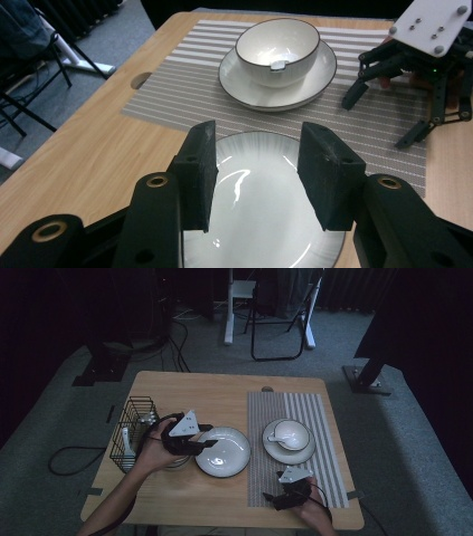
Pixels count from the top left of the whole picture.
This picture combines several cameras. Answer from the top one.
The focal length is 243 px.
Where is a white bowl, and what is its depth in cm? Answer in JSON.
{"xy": [278, 50], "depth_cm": 38.0}
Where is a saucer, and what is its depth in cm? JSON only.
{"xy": [312, 90], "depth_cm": 35.3}
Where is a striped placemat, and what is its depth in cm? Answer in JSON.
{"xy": [184, 90], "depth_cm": 42.4}
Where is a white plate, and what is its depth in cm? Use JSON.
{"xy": [262, 205], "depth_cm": 26.8}
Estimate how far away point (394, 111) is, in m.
0.319
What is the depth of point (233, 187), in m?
0.286
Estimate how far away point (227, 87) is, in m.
0.370
